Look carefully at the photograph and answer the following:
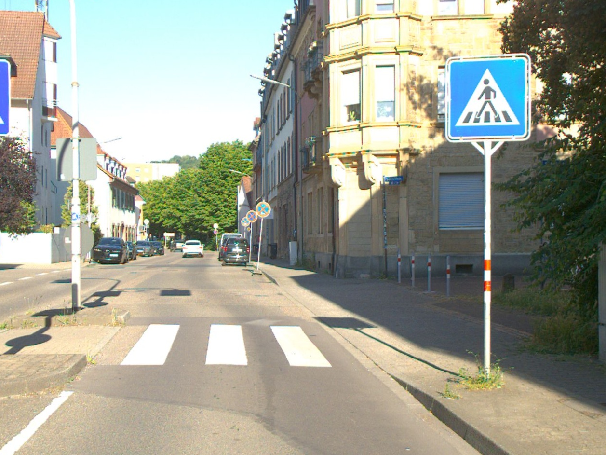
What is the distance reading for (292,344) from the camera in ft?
36.1

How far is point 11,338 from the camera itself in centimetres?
1157

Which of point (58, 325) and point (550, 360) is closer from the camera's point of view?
point (550, 360)

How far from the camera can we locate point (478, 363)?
9.24 m

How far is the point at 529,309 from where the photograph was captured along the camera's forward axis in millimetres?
15024

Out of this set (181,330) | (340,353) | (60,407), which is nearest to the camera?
(60,407)

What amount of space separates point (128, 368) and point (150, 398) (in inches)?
59.1

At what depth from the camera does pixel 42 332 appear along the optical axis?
12.4 metres

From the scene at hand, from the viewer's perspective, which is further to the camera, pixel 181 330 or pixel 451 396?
pixel 181 330

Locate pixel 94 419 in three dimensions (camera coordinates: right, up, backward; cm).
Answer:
(-181, -158, -666)

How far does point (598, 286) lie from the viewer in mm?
9662

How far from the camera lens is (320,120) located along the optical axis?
33.3 meters

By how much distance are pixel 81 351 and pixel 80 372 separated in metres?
2.24

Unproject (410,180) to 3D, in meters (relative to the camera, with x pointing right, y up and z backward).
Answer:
(3.56, 1.47, -26.06)

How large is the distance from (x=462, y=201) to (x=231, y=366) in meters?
18.4

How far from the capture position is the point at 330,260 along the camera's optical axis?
29.8 meters

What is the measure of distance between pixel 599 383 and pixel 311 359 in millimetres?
3438

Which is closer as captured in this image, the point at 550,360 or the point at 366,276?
the point at 550,360

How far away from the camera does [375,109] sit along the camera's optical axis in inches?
1243

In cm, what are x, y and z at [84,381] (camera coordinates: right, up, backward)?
(-230, -155, -808)

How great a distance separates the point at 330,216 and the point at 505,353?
20838 millimetres

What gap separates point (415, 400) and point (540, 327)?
11.8ft

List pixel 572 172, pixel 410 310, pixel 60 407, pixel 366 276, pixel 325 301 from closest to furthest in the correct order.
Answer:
pixel 60 407, pixel 572 172, pixel 410 310, pixel 325 301, pixel 366 276
